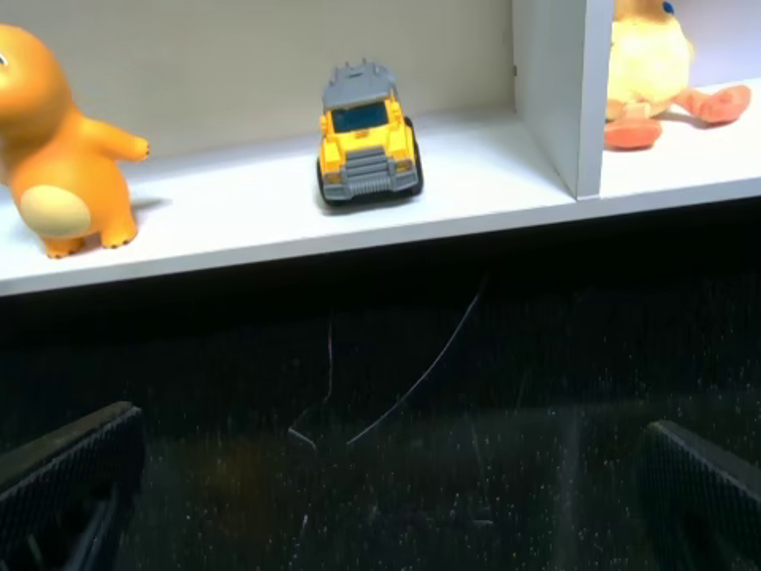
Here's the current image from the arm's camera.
(1) Would the duck plush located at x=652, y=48 be cut away before the middle if you cropped the photo bit by bit from its right side? Return JSON.
Solution: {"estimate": "yes"}
(2) If someone said the orange dinosaur toy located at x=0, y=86 is to the right of the duck plush in this photo, would they be wrong? Return JSON.
Solution: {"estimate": "yes"}
(3) If this photo were mirrored horizontally, would the toy truck appear to the left or right of the orange dinosaur toy? Return JSON.
Solution: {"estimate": "left"}
(4) If a waterline drawn on the image rose steadily from its bottom edge, which of the toy truck or the duck plush would it reach last? Return JSON.
Solution: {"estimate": "the duck plush"}
